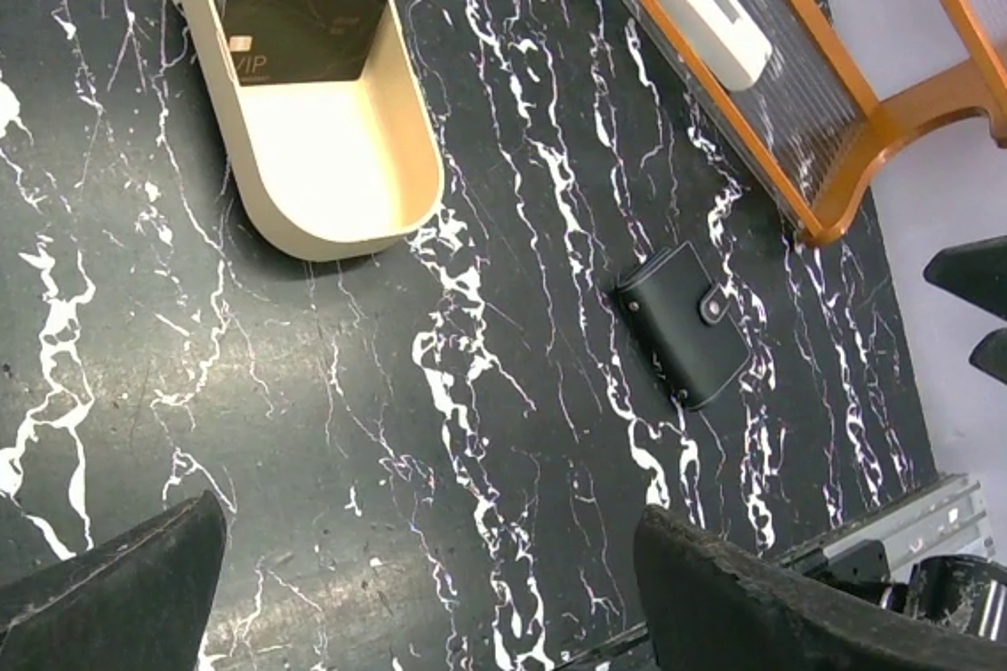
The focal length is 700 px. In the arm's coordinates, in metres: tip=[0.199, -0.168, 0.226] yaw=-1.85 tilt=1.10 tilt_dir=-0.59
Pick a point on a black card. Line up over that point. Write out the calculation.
Black card: at (282, 39)
Where the gripper would land: (204, 518)
Error right in the image ≈ 0.018 m
Error up in the image ≈ 0.235 m
Image right, in the arm's axes = (cos(yaw), sin(yaw)) = (cos(-1.85), sin(-1.85)) = (-0.276, -0.961)
Image up, in the arm's axes = (-sin(yaw), cos(yaw)) = (0.961, -0.276)
Move = error right × image right + error up × image up = 0.018 × (-0.276, -0.961) + 0.235 × (0.961, -0.276) = (0.221, -0.082) m
New position = tip + move = (0.199, -0.168) + (0.221, -0.082) = (0.420, -0.250) m
Length of the move = √(0.221² + (-0.082)²) = 0.236 m
Already lined up (within 0.02 m)? 0.236 ≥ 0.02, so no
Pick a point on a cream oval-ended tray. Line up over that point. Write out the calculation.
Cream oval-ended tray: at (333, 160)
Where the gripper would land: (204, 518)
Error right in the image ≈ 0.058 m
Error up in the image ≈ 0.194 m
Image right, in the arm's axes = (cos(yaw), sin(yaw)) = (cos(-1.85), sin(-1.85)) = (-0.276, -0.961)
Image up, in the arm's axes = (-sin(yaw), cos(yaw)) = (0.961, -0.276)
Move = error right × image right + error up × image up = 0.058 × (-0.276, -0.961) + 0.194 × (0.961, -0.276) = (0.170, -0.109) m
New position = tip + move = (0.199, -0.168) + (0.170, -0.109) = (0.369, -0.277) m
Length of the move = √(0.170² + (-0.109)²) = 0.202 m
Already lined up (within 0.02 m)? 0.202 ≥ 0.02, so no
